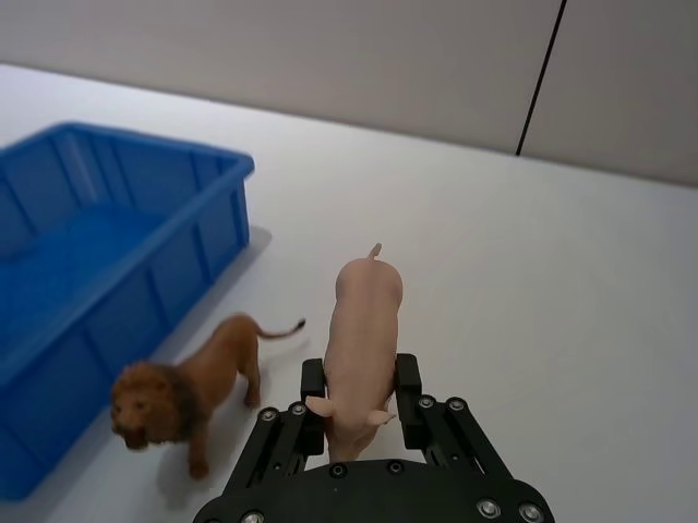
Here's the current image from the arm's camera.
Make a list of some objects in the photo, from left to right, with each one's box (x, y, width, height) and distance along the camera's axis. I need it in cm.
1. blue plastic bin: [0, 124, 254, 375], 34.7 cm
2. brown toy lion: [111, 314, 194, 164], 16.7 cm

